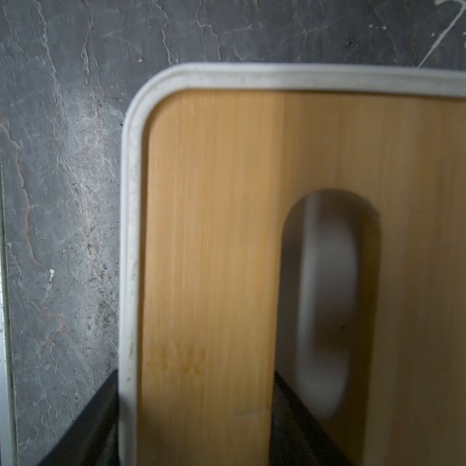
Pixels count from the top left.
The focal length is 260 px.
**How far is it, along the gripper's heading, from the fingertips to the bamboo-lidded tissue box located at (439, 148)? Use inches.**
0.4 in

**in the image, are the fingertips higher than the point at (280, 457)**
Yes

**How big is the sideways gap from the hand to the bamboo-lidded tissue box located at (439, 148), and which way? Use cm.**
Right by 6.4 cm

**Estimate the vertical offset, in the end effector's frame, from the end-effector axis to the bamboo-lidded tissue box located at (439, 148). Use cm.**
Up by 7.6 cm

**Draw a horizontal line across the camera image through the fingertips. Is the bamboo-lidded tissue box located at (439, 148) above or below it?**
Above

